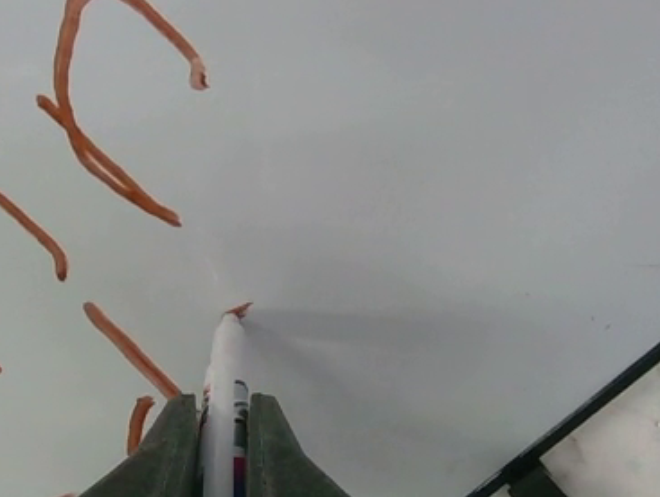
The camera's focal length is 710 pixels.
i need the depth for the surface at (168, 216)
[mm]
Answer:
174 mm
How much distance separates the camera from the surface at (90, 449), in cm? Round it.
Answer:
20 cm
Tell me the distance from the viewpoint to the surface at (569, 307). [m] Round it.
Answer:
0.21 m
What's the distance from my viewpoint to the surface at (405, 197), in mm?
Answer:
185 mm
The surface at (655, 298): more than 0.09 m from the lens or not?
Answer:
yes
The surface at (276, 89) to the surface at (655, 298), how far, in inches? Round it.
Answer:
5 in
